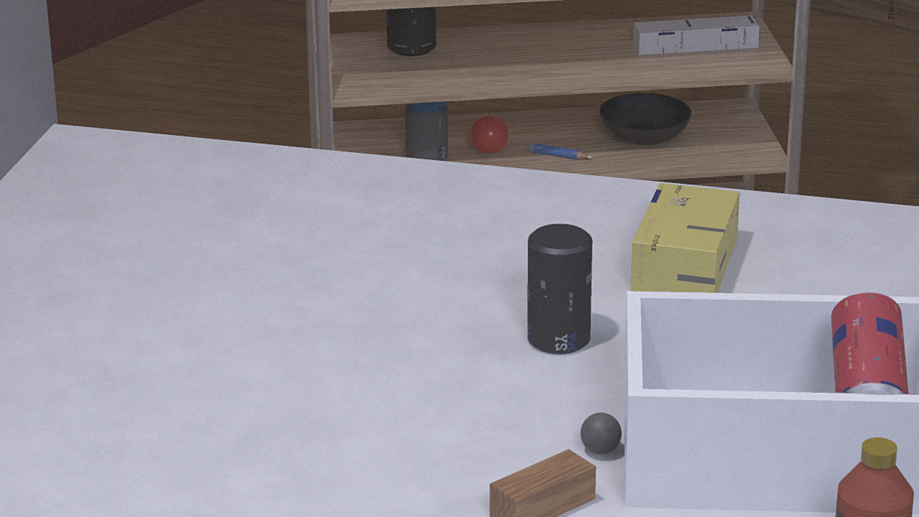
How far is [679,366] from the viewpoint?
92.76 inches

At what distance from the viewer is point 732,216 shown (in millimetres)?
2631

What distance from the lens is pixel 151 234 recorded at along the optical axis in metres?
2.718

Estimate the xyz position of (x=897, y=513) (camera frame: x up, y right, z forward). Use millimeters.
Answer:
(-216, 372, 2025)

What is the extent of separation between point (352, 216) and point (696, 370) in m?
0.558

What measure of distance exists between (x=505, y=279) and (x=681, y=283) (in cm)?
19.4

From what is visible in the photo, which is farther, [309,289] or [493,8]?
[493,8]

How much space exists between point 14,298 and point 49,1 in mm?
2226

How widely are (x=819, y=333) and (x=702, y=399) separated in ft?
0.740

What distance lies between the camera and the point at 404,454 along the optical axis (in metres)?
2.297

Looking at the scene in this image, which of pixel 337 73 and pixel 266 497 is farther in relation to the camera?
pixel 337 73

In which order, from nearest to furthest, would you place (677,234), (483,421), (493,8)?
1. (483,421)
2. (677,234)
3. (493,8)

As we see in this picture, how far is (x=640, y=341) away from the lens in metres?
2.247

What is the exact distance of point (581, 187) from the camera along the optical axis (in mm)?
2818

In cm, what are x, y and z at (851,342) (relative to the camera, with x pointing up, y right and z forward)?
(-7.7, 36.1, 219.7)

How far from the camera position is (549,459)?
87.26 inches

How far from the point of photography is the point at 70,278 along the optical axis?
2.623 m
